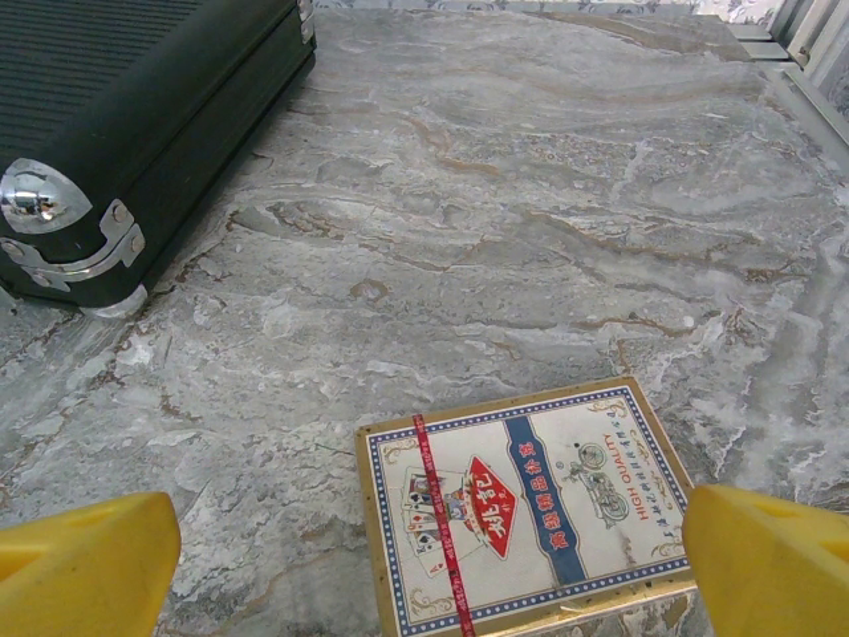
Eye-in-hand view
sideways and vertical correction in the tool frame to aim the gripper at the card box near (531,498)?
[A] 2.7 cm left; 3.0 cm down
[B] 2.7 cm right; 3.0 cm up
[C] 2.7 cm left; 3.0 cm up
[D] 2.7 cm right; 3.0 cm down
D

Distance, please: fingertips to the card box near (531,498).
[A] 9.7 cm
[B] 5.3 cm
B

